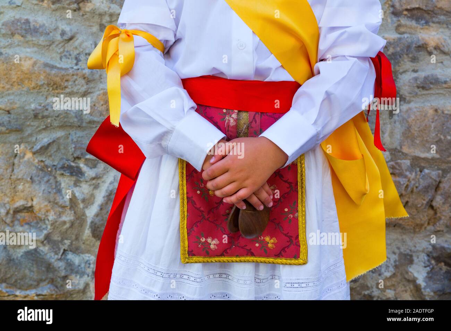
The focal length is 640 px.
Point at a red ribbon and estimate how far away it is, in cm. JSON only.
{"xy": [129, 170], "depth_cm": 136.7}
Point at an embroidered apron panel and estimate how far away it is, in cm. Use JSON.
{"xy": [217, 212], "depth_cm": 128.2}
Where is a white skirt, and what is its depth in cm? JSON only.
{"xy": [220, 281], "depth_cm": 131.2}
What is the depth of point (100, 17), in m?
1.711
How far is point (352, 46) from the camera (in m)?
1.239
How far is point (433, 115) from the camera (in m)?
1.768
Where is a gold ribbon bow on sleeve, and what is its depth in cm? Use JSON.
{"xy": [118, 61], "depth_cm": 123.2}
